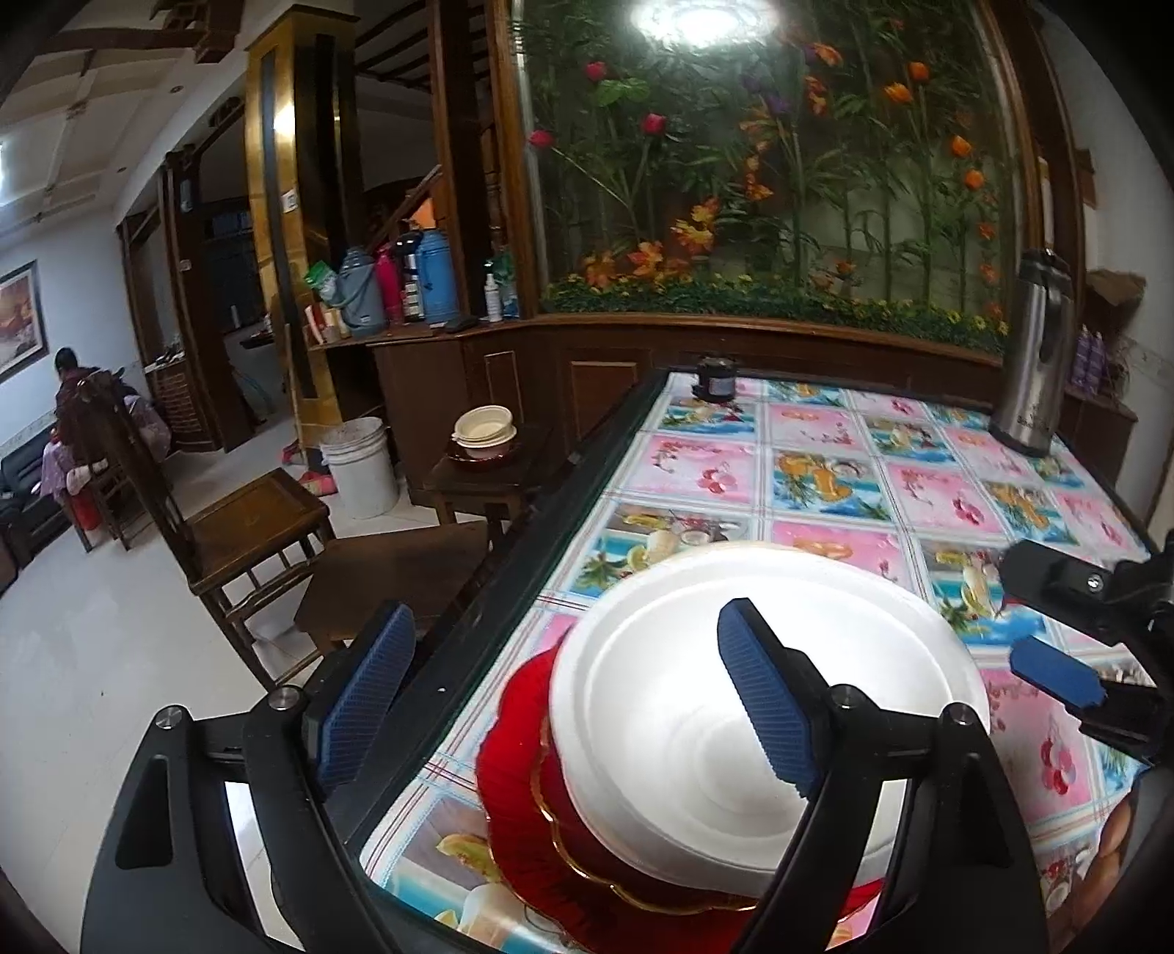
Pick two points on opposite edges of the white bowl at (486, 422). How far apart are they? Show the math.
True span ≈ 15.3 cm
Edge pixels: (453, 436), (511, 413)
Apparent span = √((511 − 453)² + (436 − 413)²) = 62 px
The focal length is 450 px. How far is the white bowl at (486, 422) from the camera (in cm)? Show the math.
Distance = focal length × true span ÷ apparent span = 450 × 15.3 ÷ 62 = 111.0 cm
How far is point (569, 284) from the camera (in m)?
1.420
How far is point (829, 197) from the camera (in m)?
0.979
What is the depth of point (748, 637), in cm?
9.1
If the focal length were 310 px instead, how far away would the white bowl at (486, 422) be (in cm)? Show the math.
Distance = focal length × true span ÷ apparent span = 310 × 15.3 ÷ 62 = 76.5 cm
